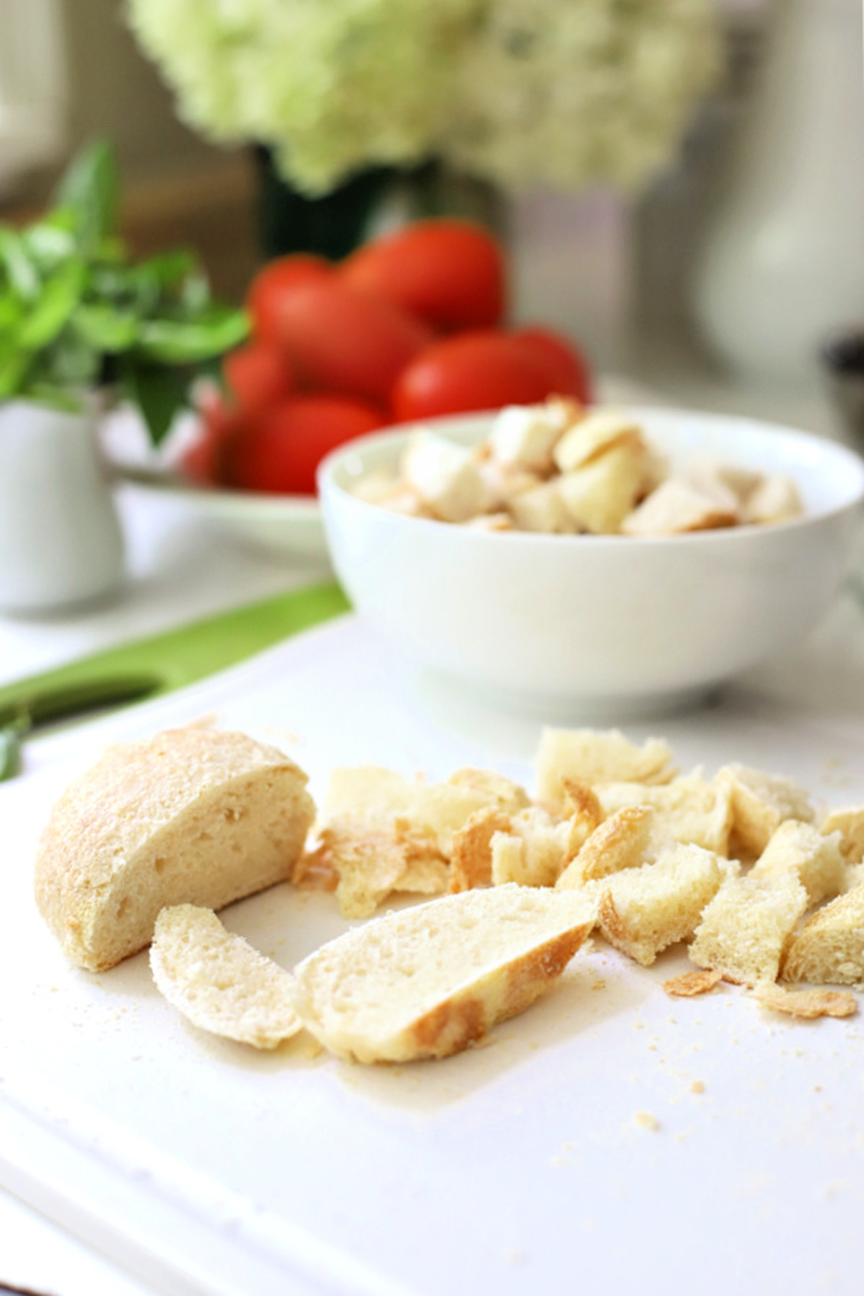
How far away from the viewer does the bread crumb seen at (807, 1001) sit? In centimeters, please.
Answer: around 56.0 cm
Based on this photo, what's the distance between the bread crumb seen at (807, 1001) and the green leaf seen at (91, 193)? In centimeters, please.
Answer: around 51.4 cm
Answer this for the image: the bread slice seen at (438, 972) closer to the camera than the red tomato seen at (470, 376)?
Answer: yes
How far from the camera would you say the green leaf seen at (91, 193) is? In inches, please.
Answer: around 35.0 in
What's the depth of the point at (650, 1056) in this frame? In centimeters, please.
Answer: around 54.8 cm
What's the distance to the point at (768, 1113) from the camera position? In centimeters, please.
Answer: around 53.0 cm
